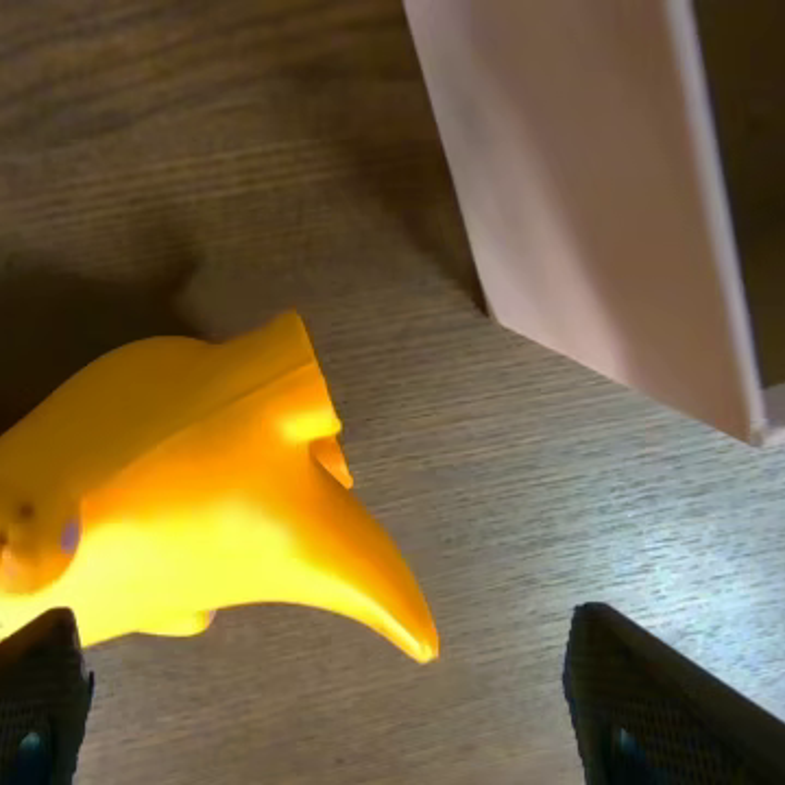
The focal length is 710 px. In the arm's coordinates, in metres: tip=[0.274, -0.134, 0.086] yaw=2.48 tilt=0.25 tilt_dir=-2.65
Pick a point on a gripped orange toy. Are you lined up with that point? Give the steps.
Gripped orange toy: pixel (153, 509)
Spot straight below the gripper: (307, 523)
Offset right in the picture ≈ -0.029 m
Offset up in the picture ≈ 0.004 m
Picture right, in the arm's axes = (cos(yaw), sin(yaw)) = (cos(2.48), sin(2.48)) = (-0.789, 0.614)
Picture up, in the arm's axes = (-sin(yaw), cos(yaw)) = (-0.614, -0.789)
Move = offset right × picture right + offset up × picture up = -0.029 × (-0.789, 0.614) + 0.004 × (-0.614, -0.789) = (0.020, -0.021) m
Target = tip + move = (0.274, -0.134) + (0.020, -0.021) = (0.294, -0.155) m
Length of the move = √(0.020² + (-0.021)²) = 0.029 m
Lined up (within 0.02 m)? 0.029 ≥ 0.02, so no
